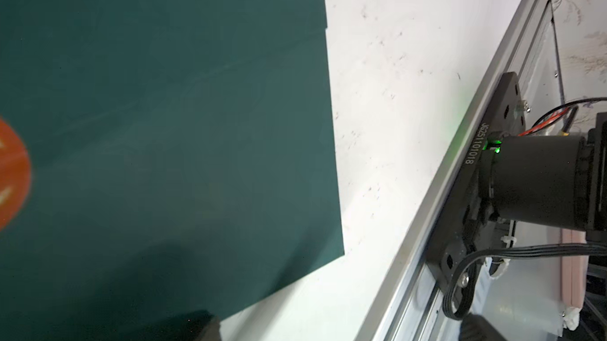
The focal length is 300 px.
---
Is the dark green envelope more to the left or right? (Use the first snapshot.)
left
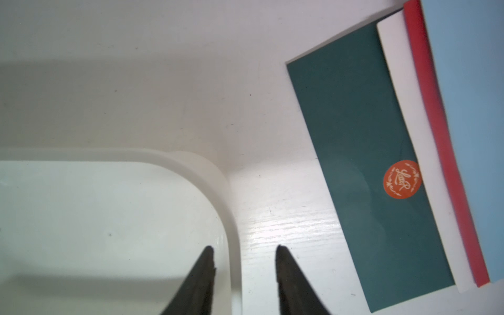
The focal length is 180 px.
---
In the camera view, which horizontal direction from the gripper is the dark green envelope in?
right
